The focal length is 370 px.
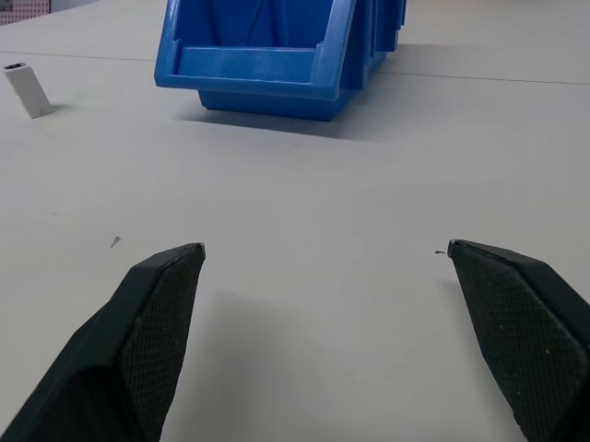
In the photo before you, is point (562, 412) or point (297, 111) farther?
point (297, 111)

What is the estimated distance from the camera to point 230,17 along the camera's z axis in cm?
26.6

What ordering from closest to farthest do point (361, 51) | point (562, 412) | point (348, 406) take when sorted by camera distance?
point (562, 412) → point (348, 406) → point (361, 51)

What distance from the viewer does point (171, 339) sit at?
0.076 meters

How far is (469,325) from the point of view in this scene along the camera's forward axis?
104 mm

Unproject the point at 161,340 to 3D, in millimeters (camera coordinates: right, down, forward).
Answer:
(-25, 23, 71)

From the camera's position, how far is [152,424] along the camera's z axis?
0.066 m

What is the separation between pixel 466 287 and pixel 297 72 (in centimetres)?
15.3

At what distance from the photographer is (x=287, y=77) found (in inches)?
7.98

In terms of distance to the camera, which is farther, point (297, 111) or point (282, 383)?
point (297, 111)

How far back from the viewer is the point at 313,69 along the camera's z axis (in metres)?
0.197

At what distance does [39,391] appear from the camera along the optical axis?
0.056 meters

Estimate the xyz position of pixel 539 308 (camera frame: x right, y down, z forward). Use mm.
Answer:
(46, 16, 66)

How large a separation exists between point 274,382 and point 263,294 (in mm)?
31

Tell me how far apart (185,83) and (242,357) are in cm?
18.3

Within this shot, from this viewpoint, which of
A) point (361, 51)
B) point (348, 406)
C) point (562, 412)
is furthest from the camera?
point (361, 51)

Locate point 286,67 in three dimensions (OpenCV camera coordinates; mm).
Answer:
(-2, -86, 204)

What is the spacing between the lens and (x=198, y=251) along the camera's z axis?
0.099 meters

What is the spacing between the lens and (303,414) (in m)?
0.094

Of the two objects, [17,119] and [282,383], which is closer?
[282,383]

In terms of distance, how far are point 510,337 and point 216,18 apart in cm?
26.7
